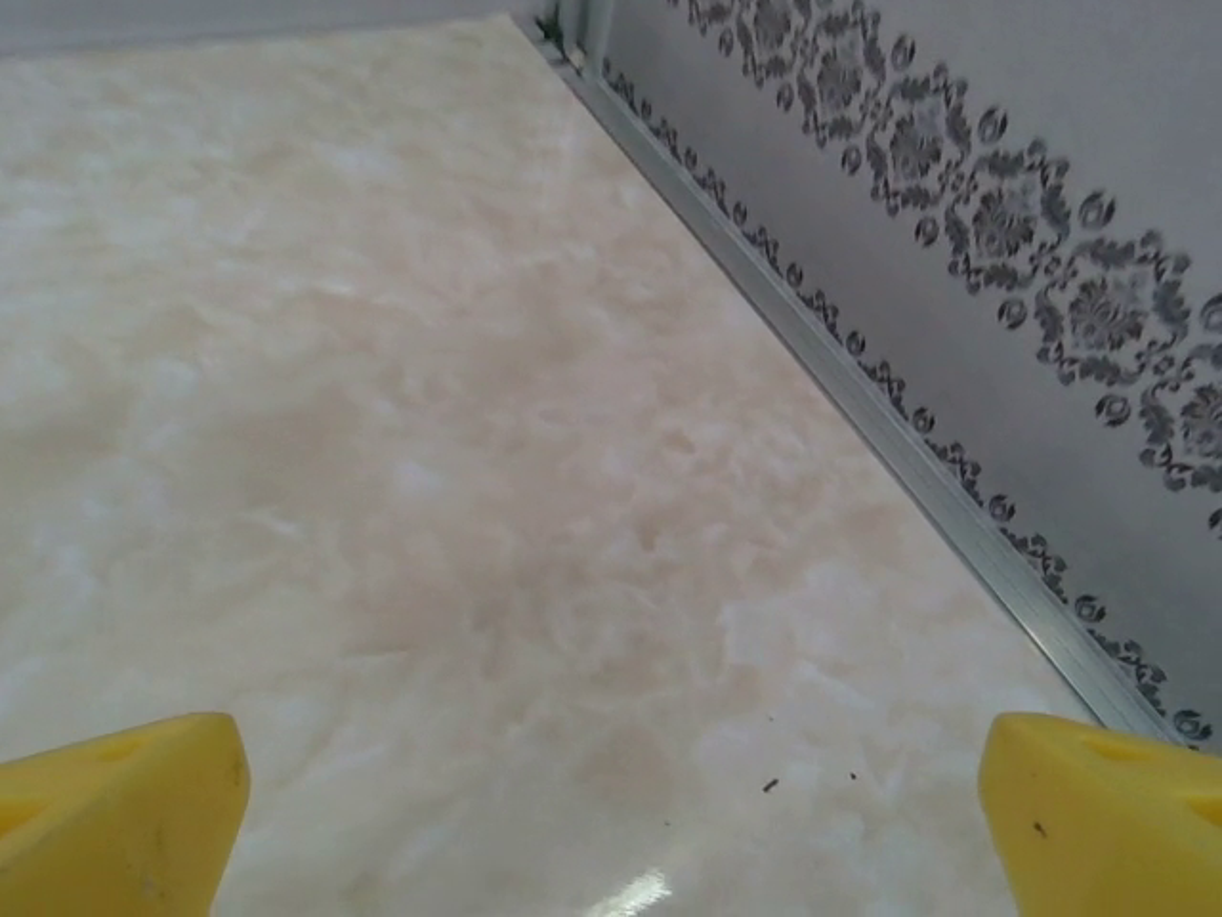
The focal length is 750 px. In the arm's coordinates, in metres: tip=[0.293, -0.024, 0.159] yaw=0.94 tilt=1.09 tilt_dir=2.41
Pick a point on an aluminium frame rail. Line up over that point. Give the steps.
Aluminium frame rail: pixel (841, 371)
Spot straight below the gripper: (512, 895)
Error right in the image ≈ 0.139 m
Error up in the image ≈ 0.222 m
Image right, in the arm's axes = (cos(yaw), sin(yaw)) = (cos(0.94), sin(0.94)) = (0.590, 0.808)
Image up, in the arm's axes = (-sin(yaw), cos(yaw)) = (-0.808, 0.590)
Move = error right × image right + error up × image up = 0.139 × (0.590, 0.808) + 0.222 × (-0.808, 0.590) = (-0.097, 0.243) m
Target = tip + move = (0.293, -0.024) + (-0.097, 0.243) = (0.196, 0.219) m
Length of the move = √((-0.097)² + 0.243²) = 0.262 m
Lined up before the move (within 0.02 m)? 0.262 ≥ 0.02, so no
